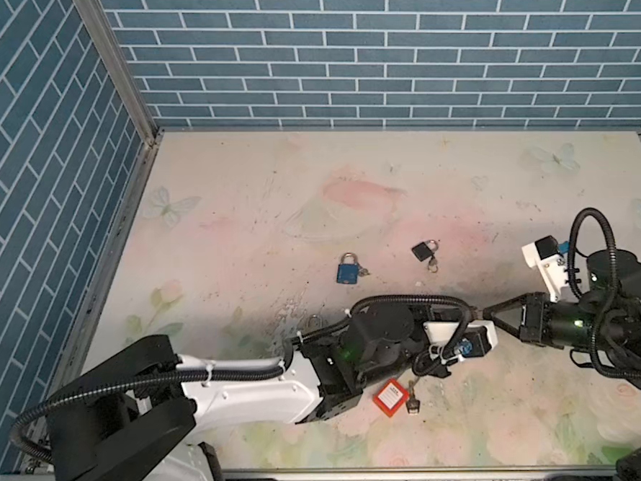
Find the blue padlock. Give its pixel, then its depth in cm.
(347, 271), 99.2 cm
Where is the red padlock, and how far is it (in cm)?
(391, 397), 83.9 cm
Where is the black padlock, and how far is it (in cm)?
(423, 251), 102.3 cm
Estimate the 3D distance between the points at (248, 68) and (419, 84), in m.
0.372
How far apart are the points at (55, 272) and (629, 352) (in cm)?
90.1
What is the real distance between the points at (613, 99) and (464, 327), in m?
0.819
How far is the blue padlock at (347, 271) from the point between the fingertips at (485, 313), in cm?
31.3
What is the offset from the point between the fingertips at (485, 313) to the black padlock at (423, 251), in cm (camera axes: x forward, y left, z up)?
25.9, 6.9, 5.3
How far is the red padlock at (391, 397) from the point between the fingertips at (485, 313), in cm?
21.6
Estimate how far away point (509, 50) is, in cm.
110.7
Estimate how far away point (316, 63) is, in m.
1.129
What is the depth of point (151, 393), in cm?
48.4
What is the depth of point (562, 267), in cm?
72.7
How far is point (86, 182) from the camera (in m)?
1.020
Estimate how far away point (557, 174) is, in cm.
116.8
